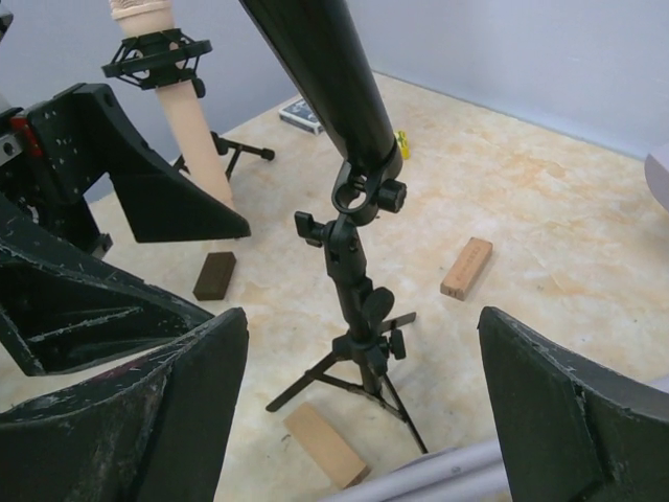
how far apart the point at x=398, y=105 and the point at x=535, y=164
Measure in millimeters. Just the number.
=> 261
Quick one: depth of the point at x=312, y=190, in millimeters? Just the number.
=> 604
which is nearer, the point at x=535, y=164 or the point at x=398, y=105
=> point at x=535, y=164
